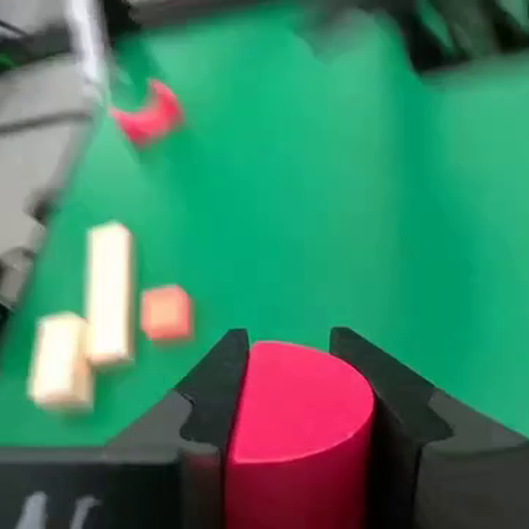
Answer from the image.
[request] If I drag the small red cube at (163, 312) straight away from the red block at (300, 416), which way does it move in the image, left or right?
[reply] Left.
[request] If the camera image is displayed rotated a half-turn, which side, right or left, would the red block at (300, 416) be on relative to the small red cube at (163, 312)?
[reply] Left.
